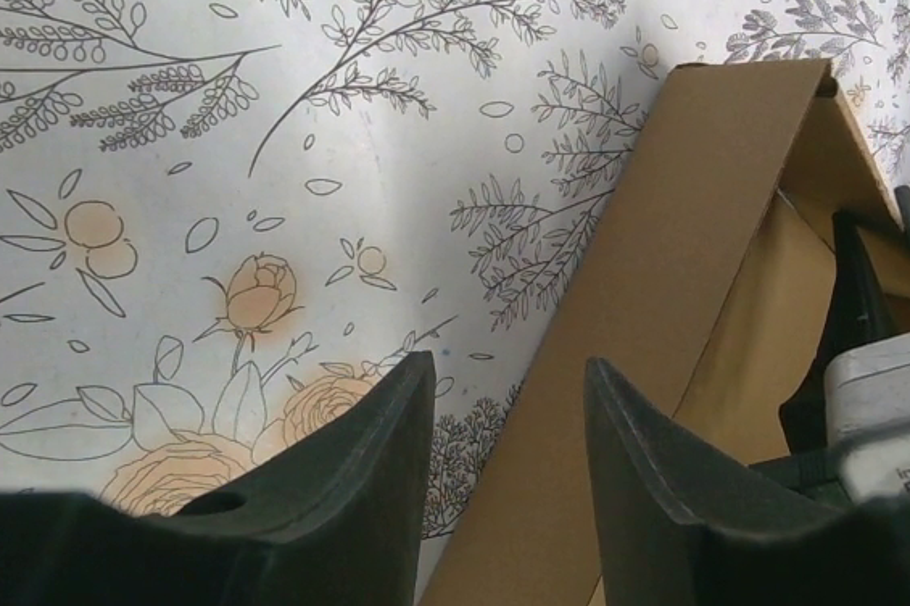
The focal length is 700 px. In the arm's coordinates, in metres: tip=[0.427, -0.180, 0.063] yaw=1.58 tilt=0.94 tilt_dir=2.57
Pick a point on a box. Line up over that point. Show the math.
Box: at (696, 298)
Going straight down, the gripper lands at: (399, 325)
Offset right in the image ≈ 0.064 m
Offset up in the image ≈ 0.008 m
Image right, in the arm's axes = (cos(yaw), sin(yaw)) = (cos(1.58), sin(1.58)) = (-0.009, 1.000)
Image up, in the arm's axes = (-sin(yaw), cos(yaw)) = (-1.000, -0.009)
Move = offset right × image right + offset up × image up = 0.064 × (-0.009, 1.000) + 0.008 × (-1.000, -0.009) = (-0.009, 0.064) m
New position = tip + move = (0.427, -0.180) + (-0.009, 0.064) = (0.418, -0.116) m
Length of the move = √((-0.009)² + 0.064²) = 0.065 m
Lined up before moving (within 0.02 m)? 0.065 ≥ 0.02, so no
